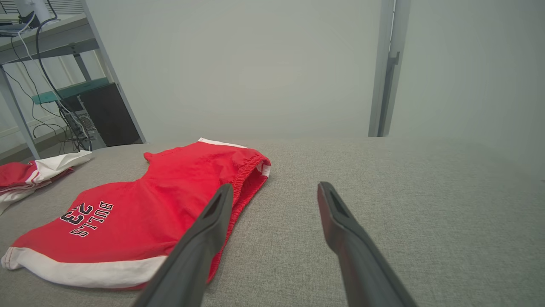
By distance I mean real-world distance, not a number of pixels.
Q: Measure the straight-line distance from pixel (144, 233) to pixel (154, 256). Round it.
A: Straight line: 7 cm.
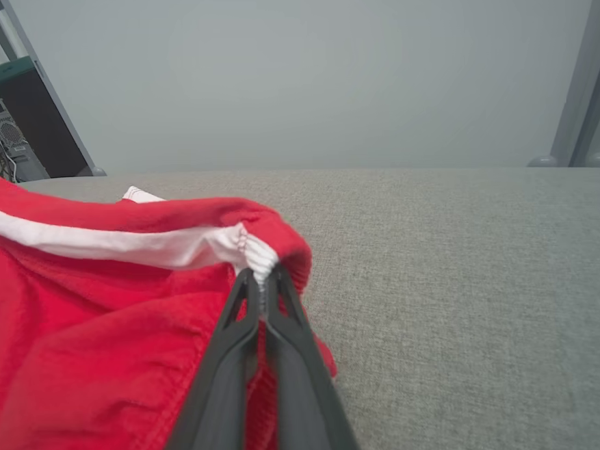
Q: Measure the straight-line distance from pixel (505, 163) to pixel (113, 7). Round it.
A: Straight line: 70 cm.
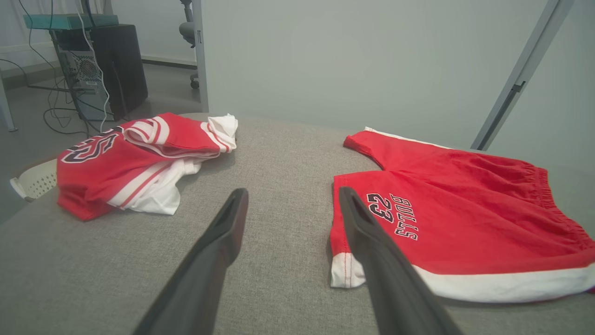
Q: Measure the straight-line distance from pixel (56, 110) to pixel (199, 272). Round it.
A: Straight line: 185 cm.
